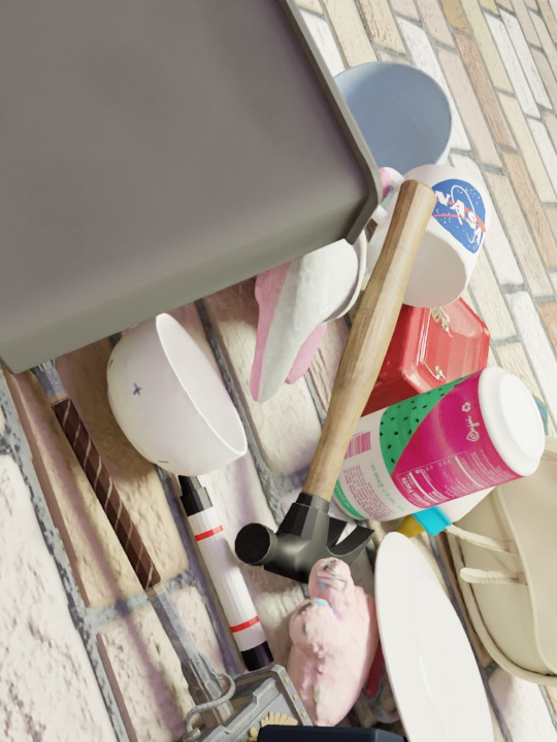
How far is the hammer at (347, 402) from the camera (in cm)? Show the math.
Edge pixels: (434, 194), (261, 568)
Physical size across the view ≈ 30.2 cm
Apparent size = √((434 − 261)² + (568 − 194)²) = 412 px
Focal length ≈ 950 px
Distance from the camera = focal length × physical size ÷ apparent size = 950 × 30.2 ÷ 412 = 69.6 cm
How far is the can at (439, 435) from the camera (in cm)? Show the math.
Edge pixels: (333, 491), (541, 415)
Physical size across the view ≈ 17.7 cm
Apparent size = √((541 − 333)² + (491 − 415)²) = 221 px
Distance from the camera = focal length × physical size ÷ apparent size = 950 × 17.7 ÷ 221 = 76.1 cm
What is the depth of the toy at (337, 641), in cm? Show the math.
Edge pixels: (336, 558), (329, 726)
Physical size across the view ≈ 11.4 cm
Apparent size = √((336 − 329)² + (726 − 558)²) = 168 px
Distance from the camera = focal length × physical size ÷ apparent size = 950 × 11.4 ÷ 168 = 64.5 cm
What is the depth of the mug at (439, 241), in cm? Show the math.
Edge pixels: (456, 168), (404, 304)
Physical size across the view ≈ 12.8 cm
Apparent size = √((456 − 404)² + (304 − 168)²) = 146 px
Distance from the camera = focal length × physical size ÷ apparent size = 950 × 12.8 ÷ 146 = 83.3 cm
